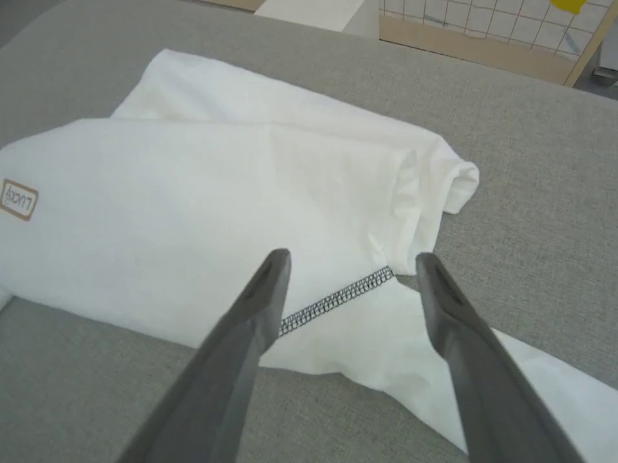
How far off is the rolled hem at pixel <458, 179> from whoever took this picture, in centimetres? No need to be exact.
18 cm
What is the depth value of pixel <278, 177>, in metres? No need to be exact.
0.19 m
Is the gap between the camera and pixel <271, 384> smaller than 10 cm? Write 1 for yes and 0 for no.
0
